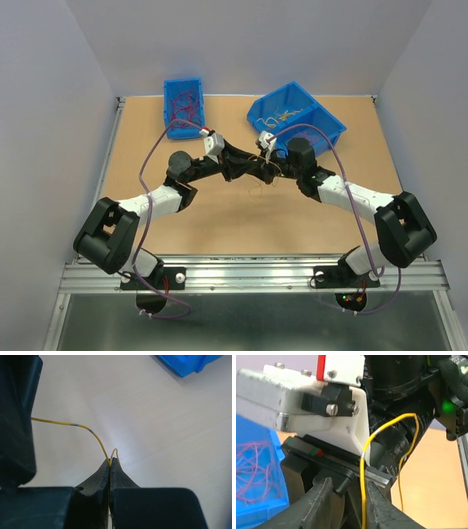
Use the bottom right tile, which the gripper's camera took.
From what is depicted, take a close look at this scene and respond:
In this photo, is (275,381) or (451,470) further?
(451,470)

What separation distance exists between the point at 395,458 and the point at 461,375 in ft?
0.319

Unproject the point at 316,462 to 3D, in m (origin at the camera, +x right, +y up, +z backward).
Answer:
(-0.022, -0.013, -0.166)

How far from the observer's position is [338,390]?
0.132m

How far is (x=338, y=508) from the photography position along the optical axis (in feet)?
0.529

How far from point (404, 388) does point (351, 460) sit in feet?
0.226

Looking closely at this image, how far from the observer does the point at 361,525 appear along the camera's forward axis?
0.193 m

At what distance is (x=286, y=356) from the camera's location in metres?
0.738

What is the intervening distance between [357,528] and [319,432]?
0.083 m

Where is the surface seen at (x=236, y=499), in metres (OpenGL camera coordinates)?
(-0.201, -0.100, -0.461)

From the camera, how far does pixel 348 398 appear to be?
140mm

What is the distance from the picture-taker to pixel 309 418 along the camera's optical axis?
13.6cm

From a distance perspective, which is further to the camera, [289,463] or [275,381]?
[289,463]

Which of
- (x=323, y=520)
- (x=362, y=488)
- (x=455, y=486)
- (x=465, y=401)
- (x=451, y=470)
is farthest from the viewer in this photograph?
(x=451, y=470)

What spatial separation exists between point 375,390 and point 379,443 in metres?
0.039

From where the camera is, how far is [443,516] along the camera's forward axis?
1.551 ft

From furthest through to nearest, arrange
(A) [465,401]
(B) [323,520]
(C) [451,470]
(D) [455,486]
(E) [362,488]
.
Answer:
1. (C) [451,470]
2. (D) [455,486]
3. (A) [465,401]
4. (E) [362,488]
5. (B) [323,520]

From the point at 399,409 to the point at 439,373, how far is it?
4.1 centimetres

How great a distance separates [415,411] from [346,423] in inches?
3.65

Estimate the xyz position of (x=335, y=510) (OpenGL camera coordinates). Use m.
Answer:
(-0.010, -0.042, -0.162)

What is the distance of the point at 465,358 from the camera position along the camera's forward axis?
24.0 centimetres

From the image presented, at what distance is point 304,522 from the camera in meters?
0.086

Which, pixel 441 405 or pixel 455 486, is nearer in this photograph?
pixel 441 405
